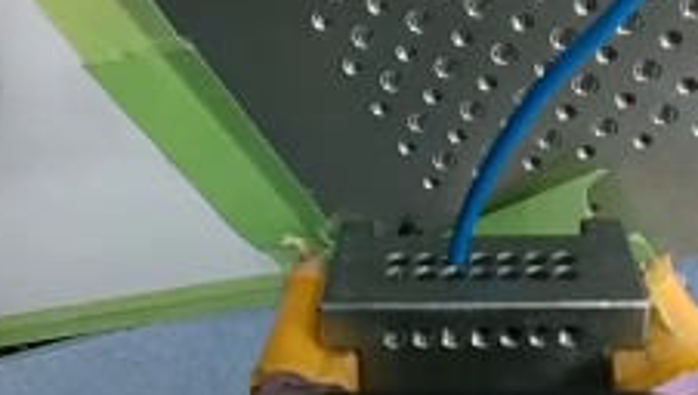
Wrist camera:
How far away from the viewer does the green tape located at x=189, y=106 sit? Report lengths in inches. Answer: Maybe 13.4 in.
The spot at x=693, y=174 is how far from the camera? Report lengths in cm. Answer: Close to 31.3 cm.
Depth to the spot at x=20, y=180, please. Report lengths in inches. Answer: 15.8 in.
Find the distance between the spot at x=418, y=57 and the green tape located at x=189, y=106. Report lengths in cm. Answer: Around 9.0 cm.
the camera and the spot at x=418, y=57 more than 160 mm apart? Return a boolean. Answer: True
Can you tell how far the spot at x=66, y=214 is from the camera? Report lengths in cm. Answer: That's 41.6 cm.
